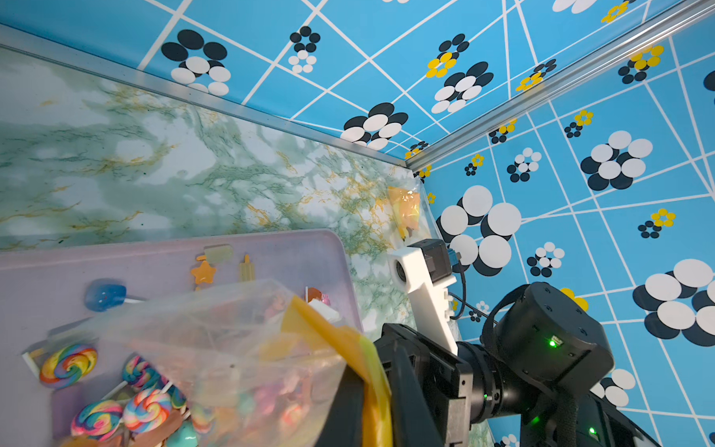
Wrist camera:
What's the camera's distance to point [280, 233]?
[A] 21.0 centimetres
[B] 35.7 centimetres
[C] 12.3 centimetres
B
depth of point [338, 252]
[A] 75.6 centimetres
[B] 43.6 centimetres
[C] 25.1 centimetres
B
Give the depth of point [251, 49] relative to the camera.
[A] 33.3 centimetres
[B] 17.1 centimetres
A
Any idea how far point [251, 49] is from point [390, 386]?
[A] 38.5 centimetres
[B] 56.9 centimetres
A
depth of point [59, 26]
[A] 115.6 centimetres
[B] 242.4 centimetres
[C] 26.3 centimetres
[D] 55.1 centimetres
C
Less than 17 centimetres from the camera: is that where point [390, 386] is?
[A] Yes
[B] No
A
